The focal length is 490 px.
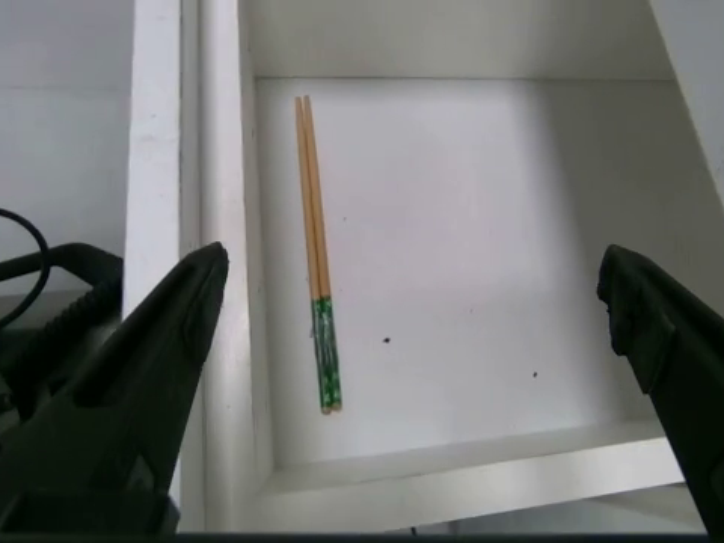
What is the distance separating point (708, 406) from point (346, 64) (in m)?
0.358

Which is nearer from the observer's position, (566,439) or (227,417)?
(227,417)

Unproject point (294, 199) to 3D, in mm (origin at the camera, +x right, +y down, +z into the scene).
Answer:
(-49, -51, 357)

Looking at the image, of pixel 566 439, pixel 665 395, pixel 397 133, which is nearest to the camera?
pixel 665 395

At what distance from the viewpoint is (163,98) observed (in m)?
0.169

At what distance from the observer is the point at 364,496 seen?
0.177m

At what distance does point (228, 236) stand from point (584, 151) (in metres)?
0.315

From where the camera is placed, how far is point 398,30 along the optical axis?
1.150 ft

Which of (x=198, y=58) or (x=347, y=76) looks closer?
(x=198, y=58)

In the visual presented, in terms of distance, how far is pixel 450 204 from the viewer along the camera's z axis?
369 millimetres

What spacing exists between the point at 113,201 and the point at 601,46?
25.18 inches

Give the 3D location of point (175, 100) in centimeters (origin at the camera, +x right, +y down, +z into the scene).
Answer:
(-6.4, -5.8, 17.0)

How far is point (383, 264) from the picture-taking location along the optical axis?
13.85 inches

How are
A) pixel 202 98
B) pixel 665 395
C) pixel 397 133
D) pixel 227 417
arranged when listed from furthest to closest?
pixel 397 133, pixel 202 98, pixel 227 417, pixel 665 395

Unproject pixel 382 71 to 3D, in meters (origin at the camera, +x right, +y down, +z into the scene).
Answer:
(0.016, -0.158, 0.389)

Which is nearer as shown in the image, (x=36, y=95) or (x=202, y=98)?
(x=202, y=98)

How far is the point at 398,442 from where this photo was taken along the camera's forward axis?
0.312 meters

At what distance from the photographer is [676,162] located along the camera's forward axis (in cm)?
38.5

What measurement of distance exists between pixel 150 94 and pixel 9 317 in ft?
1.179

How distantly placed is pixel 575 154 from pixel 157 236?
339 millimetres

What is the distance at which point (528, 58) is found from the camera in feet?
1.252

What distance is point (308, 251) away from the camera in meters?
0.346

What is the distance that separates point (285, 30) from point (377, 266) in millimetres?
177
